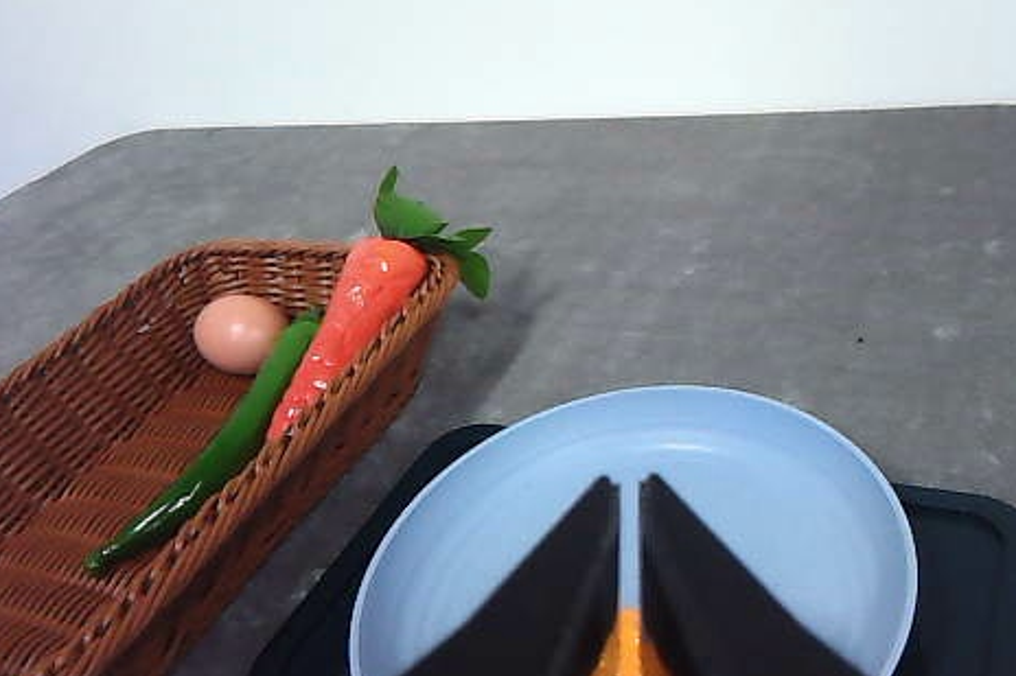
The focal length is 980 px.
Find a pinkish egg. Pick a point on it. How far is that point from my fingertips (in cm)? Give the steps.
Where the fingertips would meet: at (632, 504), depth ≈ 12.3 cm
Pinkish egg: at (239, 333), depth ≈ 52.3 cm
Forward = object depth - fingertip depth = 52.3 - 12.3 = 40.0 cm
Right of the fingertips ≈ -20.4 cm
Down from the fingertips ≈ 0.5 cm
Straight-line distance = √(forward² + right² + down²) = √(40.0² + (-20.4)² + 0.5²) = 44.9 cm
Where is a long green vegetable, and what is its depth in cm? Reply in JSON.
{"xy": [213, 458], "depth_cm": 44.2}
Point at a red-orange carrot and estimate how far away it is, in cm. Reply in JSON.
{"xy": [351, 305], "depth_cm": 47.6}
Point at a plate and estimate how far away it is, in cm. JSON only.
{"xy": [784, 504], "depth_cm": 38.2}
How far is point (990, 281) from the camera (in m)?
0.507
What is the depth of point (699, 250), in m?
0.590
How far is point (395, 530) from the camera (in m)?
0.382
